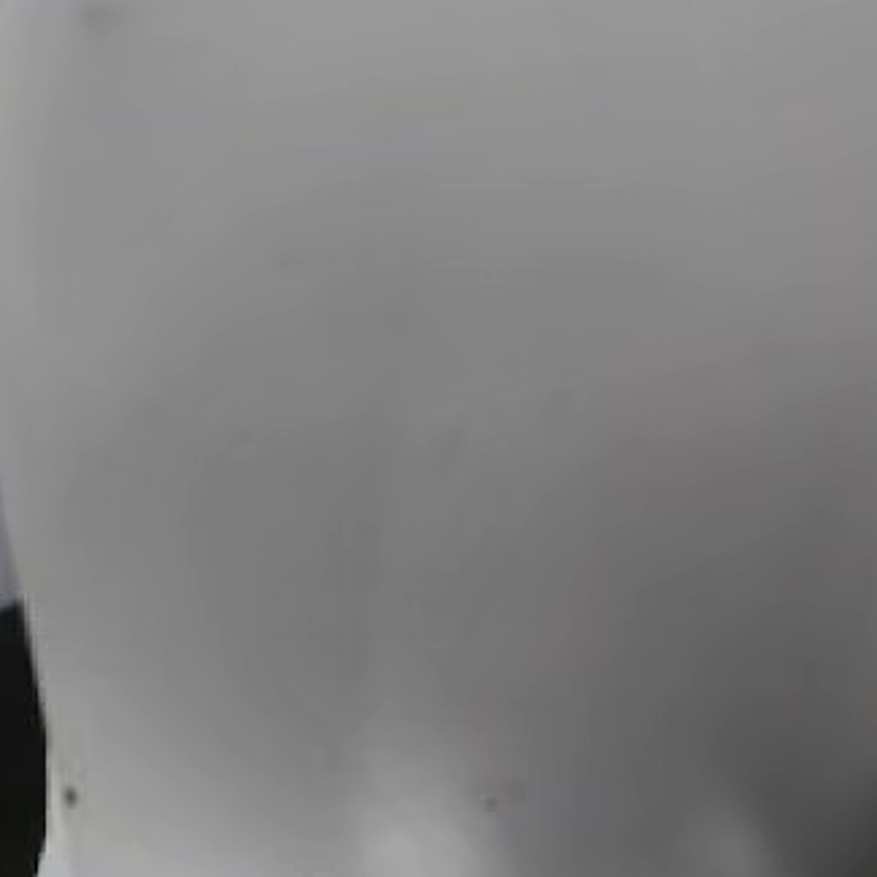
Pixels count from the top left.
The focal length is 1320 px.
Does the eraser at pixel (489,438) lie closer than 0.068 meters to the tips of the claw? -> yes
